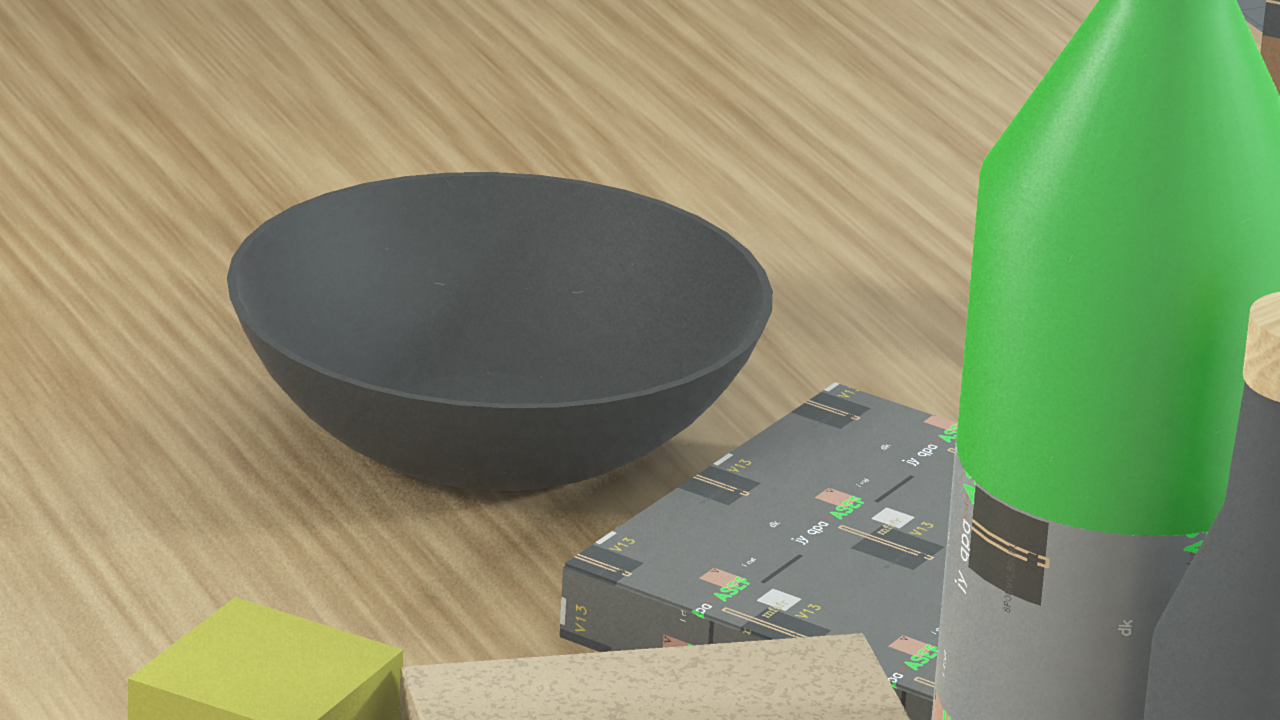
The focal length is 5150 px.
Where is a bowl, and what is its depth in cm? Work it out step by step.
Location: (498, 322)
Opposite edges: (244, 331), (762, 331)
Span in pixels = 762 − 244 = 518 px
True span ≈ 16.4 cm
Depth = focal length × true span / span in pixels = 5150 × 16.4 / 518 = 163.1 cm
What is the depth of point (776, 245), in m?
1.82
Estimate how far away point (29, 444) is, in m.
1.66
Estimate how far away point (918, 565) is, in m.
1.56
